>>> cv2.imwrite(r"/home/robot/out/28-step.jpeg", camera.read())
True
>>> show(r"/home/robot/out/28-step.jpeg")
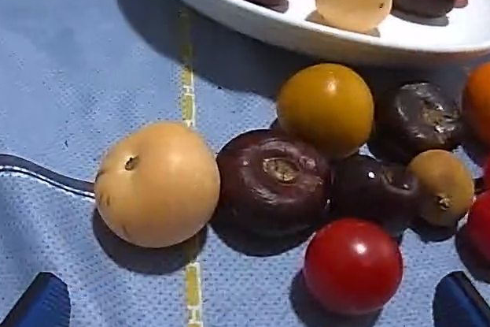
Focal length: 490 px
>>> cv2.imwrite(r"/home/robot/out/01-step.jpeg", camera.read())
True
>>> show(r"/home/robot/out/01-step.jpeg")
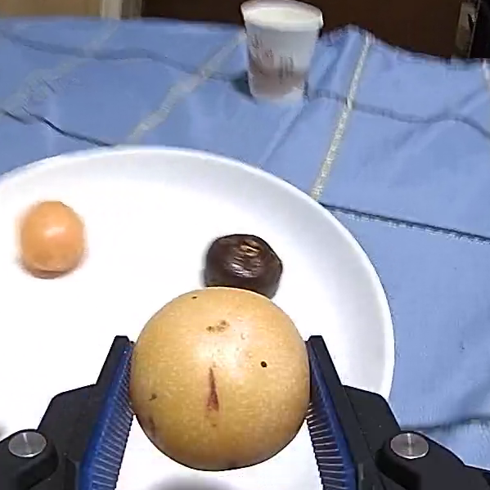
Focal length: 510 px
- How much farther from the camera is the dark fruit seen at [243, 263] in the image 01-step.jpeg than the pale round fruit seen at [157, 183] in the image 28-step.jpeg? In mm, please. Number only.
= 121
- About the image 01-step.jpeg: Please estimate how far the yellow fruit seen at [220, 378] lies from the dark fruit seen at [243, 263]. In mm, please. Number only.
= 170
